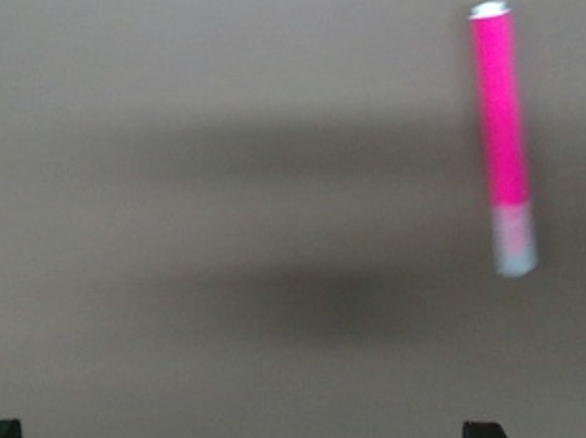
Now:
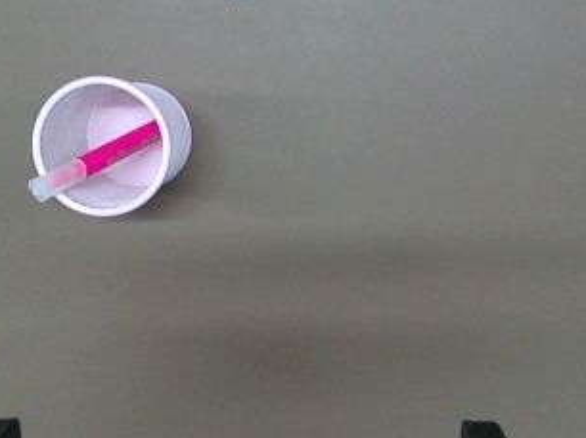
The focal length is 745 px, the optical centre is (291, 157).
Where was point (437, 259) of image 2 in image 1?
[63, 325]
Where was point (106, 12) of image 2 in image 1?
out of view
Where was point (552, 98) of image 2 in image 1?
[220, 86]
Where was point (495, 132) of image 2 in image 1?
[134, 139]
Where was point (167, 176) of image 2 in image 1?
out of view
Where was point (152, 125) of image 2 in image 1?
out of view
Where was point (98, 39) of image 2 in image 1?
out of view
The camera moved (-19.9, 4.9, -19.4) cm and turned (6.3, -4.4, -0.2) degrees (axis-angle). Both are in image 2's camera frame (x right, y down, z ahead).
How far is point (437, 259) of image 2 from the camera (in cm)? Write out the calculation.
Match in image 1: (63, 325)
Lens distortion: small
Corrected for the turn = (63, 325) rotated by (-6.3, 4.4, 0.2) degrees = (118, 408)
Parallax in x = 118 - 437 = -319 px
Pixels from centre = 118 - 291 = -173 px
Depth = (focal length × move right - pixels from centre × move ahead) / parallax = (745 × (-19.9) - (-173) × (-19.4)) / (-319) = (-14825.5 - 3356.2) / (-319) = -18181.7 / (-319) = 57.0 cm
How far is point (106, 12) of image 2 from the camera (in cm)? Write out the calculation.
Match in image 1: out of view, so can't triangulate
Depth ≈ 55.4 cm
